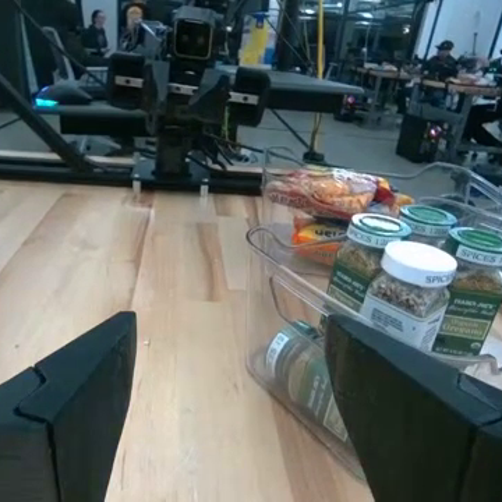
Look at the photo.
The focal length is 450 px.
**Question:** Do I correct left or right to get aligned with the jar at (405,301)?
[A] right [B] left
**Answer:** [A] right

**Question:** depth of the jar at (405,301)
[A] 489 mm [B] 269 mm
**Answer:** [B] 269 mm

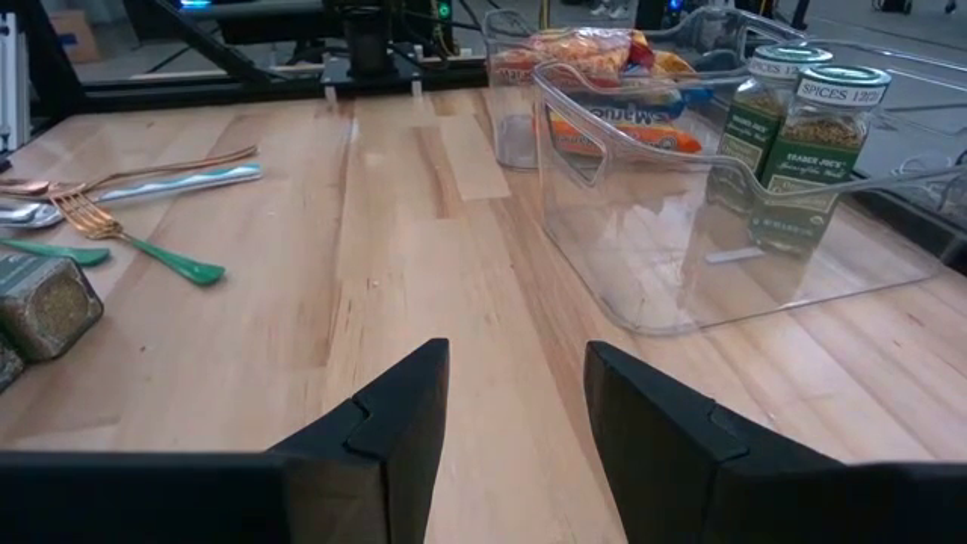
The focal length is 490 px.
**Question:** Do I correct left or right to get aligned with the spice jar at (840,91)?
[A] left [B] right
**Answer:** [B] right

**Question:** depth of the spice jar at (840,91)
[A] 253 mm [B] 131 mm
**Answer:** [A] 253 mm

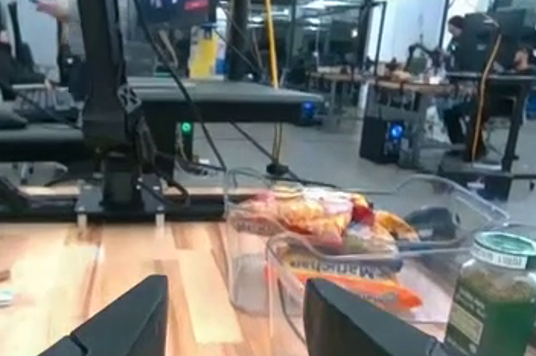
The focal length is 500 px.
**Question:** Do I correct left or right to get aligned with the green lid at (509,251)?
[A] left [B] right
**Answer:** [B] right

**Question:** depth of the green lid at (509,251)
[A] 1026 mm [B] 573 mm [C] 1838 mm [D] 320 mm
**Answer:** [D] 320 mm

